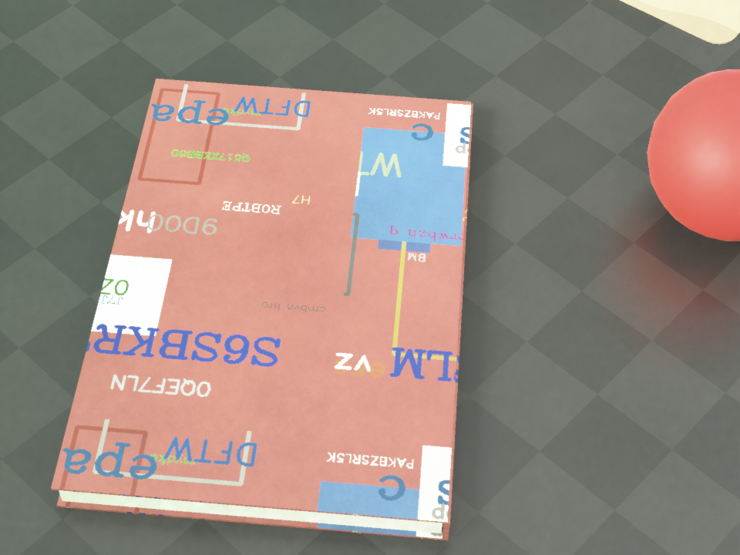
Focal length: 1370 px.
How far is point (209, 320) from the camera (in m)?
0.517
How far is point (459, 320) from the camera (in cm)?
52.0
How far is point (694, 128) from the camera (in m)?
0.523
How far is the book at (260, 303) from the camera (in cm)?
52.3
